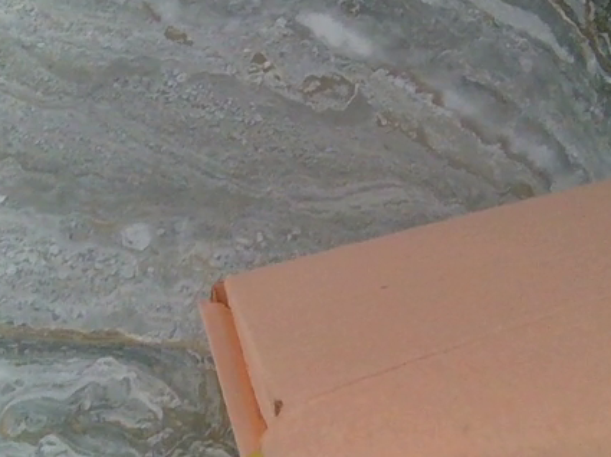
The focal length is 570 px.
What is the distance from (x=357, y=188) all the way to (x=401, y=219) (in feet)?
0.067

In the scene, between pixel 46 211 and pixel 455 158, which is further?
pixel 455 158

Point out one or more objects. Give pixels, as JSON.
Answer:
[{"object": "box", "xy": [502, 382]}]

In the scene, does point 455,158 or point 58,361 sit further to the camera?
point 455,158

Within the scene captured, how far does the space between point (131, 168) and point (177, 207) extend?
0.023m

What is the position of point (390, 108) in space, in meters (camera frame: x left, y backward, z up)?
(-0.034, -0.229, 0.047)

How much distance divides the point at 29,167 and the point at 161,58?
0.065 meters

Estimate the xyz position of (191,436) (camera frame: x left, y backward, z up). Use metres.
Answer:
(0.039, -0.189, -0.072)

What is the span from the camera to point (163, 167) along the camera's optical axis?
8.35 inches

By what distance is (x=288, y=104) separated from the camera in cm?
22.5

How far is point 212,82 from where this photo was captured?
8.78 inches

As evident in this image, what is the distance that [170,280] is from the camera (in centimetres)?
20.2

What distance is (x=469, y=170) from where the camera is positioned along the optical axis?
22.7 centimetres

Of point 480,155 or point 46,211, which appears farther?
point 480,155

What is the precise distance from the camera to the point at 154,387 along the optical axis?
19.2 cm

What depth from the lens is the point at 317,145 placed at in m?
0.222

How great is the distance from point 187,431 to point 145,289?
0.052 metres

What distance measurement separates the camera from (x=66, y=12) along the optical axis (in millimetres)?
223
